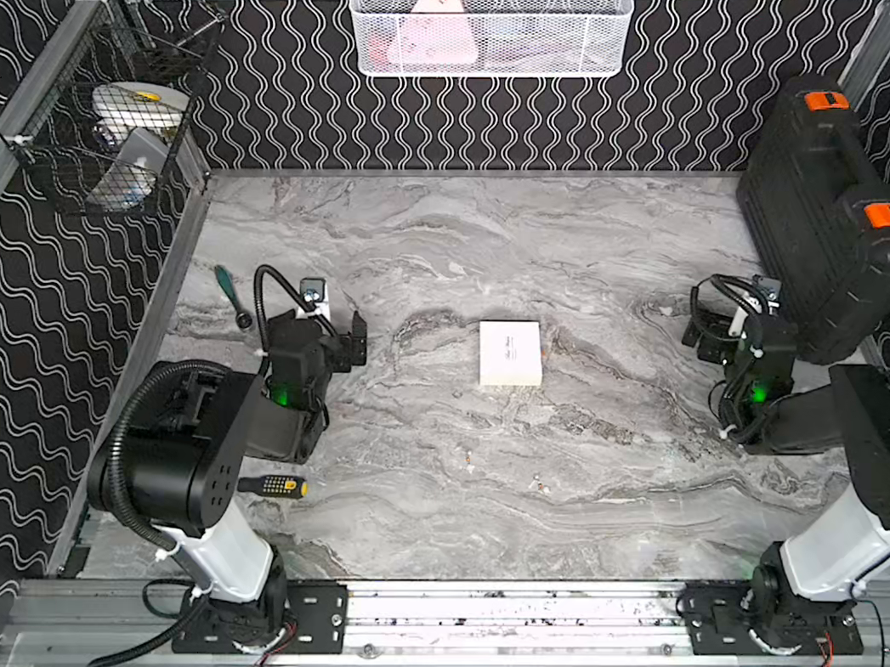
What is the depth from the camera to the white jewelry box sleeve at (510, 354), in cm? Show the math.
Opposite edges: (479, 354), (541, 354)
Actual size ≈ 9.3 cm
Size in pixels = 541 - 479 = 62 px
Focal length ≈ 630 px
Depth = focal length * actual size / size in pixels = 630 * 9.3 / 62 = 94.5 cm
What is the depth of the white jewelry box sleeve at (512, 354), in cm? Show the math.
Opposite edges: (512, 322), (512, 387)
Actual size ≈ 9.8 cm
Size in pixels = 387 - 322 = 65 px
Depth = focal length * actual size / size in pixels = 630 * 9.8 / 65 = 95.0 cm
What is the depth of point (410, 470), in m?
0.877
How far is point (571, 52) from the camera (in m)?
0.908
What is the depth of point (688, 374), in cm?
96.8
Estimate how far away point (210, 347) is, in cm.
99.7
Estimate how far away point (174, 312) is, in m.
1.031
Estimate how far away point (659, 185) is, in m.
1.215
